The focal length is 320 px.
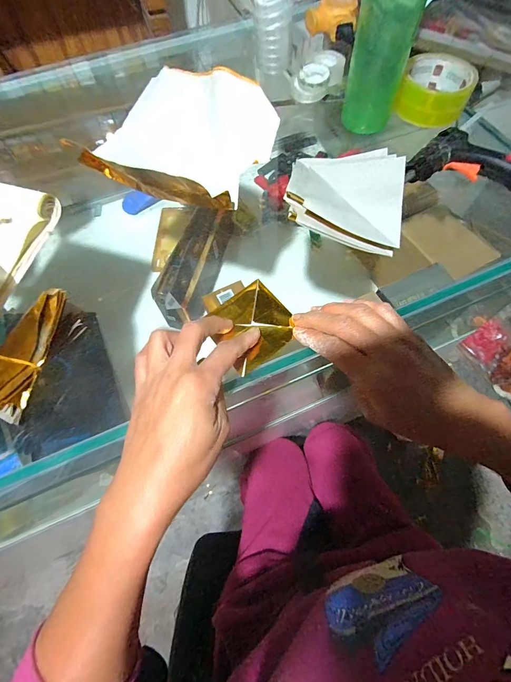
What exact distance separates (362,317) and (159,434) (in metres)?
0.174

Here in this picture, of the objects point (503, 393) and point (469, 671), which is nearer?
point (469, 671)

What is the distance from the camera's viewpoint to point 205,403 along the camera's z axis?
0.224m

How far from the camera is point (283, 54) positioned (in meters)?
0.455

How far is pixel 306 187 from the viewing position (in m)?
0.326

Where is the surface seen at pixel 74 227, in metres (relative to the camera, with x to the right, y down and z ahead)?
(-0.362, -0.226, 0.648)

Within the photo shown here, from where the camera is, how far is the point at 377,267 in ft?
1.842

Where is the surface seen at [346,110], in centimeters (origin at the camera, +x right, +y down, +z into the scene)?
(11.4, -28.9, 40.6)

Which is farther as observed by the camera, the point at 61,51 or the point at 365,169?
the point at 61,51

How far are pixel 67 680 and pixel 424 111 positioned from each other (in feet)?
2.013

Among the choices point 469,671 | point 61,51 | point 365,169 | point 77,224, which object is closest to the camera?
point 469,671

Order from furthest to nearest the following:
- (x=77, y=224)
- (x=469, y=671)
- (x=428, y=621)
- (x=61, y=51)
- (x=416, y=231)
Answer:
1. (x=61, y=51)
2. (x=77, y=224)
3. (x=416, y=231)
4. (x=428, y=621)
5. (x=469, y=671)

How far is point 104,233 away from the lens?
662 mm

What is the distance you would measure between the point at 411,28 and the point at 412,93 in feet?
0.240

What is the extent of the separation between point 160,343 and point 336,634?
0.858 ft

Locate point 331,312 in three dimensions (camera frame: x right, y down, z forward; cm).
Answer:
(6.3, -2.4, 26.9)

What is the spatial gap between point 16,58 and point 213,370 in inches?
64.08

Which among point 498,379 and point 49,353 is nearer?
point 49,353

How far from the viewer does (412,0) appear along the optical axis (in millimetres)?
310

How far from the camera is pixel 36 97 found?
1.067m

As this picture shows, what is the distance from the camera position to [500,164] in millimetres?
347

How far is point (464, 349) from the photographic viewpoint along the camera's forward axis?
1.163 metres

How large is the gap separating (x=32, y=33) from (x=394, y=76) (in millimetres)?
1540
